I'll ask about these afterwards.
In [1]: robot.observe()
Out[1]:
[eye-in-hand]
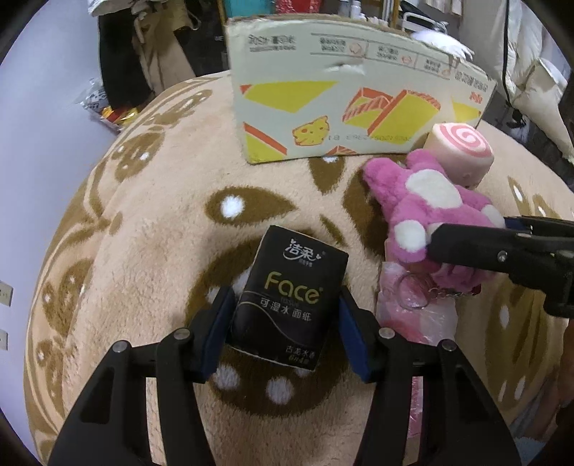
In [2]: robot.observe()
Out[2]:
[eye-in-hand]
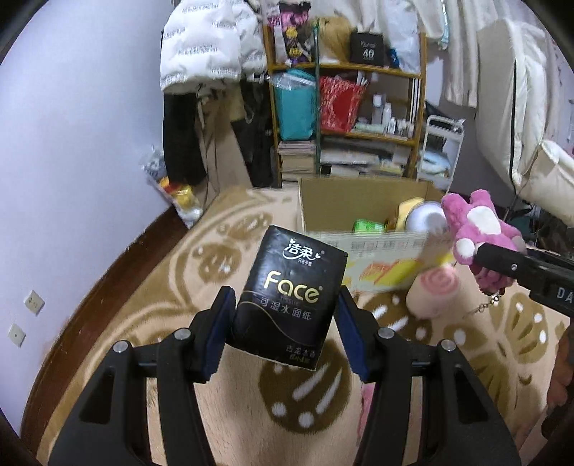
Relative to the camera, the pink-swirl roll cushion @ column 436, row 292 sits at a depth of 23 cm.
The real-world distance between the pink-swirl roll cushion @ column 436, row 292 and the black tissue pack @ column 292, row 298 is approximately 23 cm.
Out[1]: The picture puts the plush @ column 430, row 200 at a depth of 11 cm.
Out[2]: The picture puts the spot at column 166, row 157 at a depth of 88 cm.
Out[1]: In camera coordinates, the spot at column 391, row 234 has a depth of 11 cm.
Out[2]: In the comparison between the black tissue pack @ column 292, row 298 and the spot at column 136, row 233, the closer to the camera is the black tissue pack @ column 292, row 298.
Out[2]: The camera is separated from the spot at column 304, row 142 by 97 cm.
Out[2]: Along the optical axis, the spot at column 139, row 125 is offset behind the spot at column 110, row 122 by 15 cm.
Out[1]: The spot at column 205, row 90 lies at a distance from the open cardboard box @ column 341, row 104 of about 26 cm.
